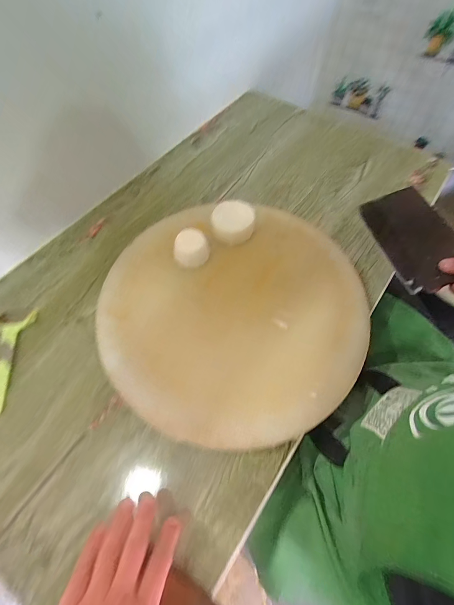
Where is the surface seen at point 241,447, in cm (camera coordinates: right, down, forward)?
(1.9, 18.3, 35.7)

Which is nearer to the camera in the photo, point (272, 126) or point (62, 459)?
point (62, 459)

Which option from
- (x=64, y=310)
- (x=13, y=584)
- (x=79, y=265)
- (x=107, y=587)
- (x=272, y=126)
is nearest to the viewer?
(x=107, y=587)

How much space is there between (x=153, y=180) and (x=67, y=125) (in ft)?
0.57

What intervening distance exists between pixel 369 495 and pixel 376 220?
1.197 feet

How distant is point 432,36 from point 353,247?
760mm

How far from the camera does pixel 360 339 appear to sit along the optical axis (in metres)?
0.41

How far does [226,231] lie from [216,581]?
0.46m

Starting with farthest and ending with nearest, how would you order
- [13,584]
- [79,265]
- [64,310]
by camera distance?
[79,265]
[64,310]
[13,584]

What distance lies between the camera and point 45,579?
1.009ft

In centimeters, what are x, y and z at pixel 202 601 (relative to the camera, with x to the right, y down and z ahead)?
(-2.6, 31.5, 29.8)

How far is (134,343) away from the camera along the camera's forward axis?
39.4 centimetres

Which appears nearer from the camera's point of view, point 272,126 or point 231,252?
point 231,252

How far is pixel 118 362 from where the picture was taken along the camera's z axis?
0.39 meters

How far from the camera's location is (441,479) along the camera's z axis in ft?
0.62

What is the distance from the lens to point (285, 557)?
0.36m

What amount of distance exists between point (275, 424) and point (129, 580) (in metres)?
0.21

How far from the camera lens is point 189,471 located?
0.35 metres

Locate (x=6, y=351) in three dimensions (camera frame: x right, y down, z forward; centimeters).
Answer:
(-32.3, 7.2, 41.4)

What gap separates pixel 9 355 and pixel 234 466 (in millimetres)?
357

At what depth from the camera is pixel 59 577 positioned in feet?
1.01

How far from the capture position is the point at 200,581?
1.010ft

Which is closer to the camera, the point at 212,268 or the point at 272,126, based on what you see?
the point at 212,268
